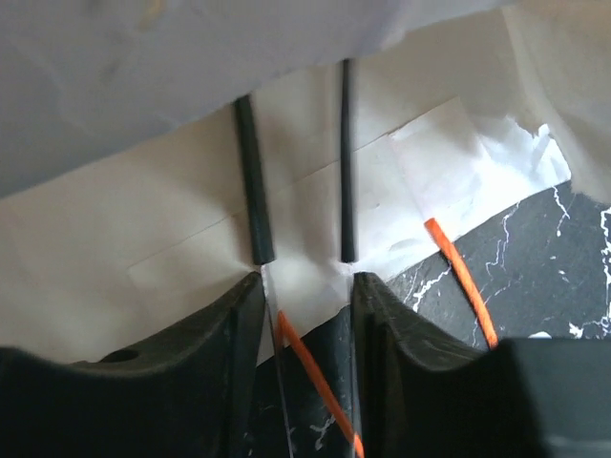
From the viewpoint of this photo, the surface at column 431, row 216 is 6.8 inches away.
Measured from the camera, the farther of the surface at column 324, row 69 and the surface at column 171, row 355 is the surface at column 324, row 69.
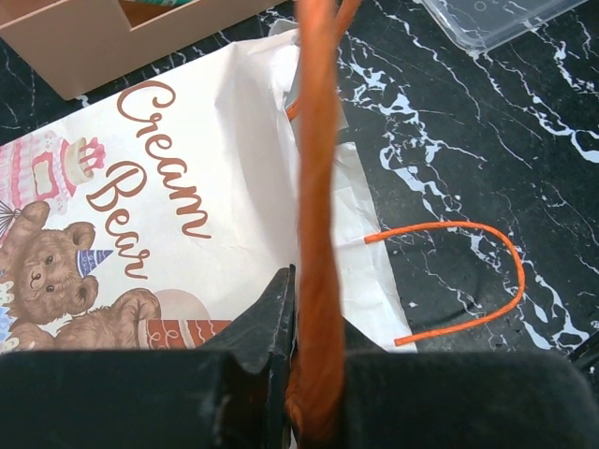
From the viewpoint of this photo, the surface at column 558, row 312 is 12.2 inches away.
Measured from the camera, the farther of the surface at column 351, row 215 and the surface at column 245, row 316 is the surface at column 351, row 215.
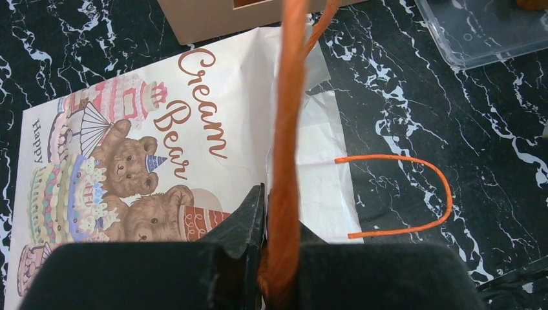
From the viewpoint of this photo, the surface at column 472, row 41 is 14.9 inches away.
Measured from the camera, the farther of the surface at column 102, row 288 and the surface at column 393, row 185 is the surface at column 393, row 185.
